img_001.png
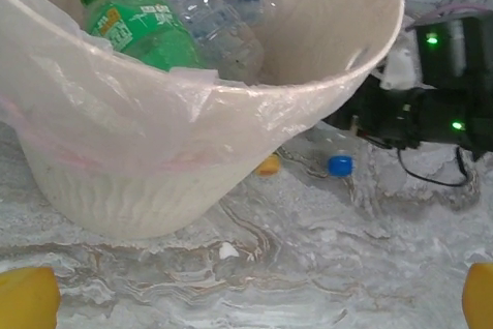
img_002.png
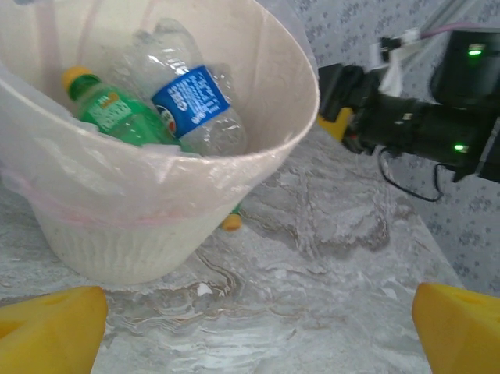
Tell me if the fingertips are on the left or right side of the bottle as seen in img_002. Right
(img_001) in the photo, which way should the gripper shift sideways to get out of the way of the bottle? Right
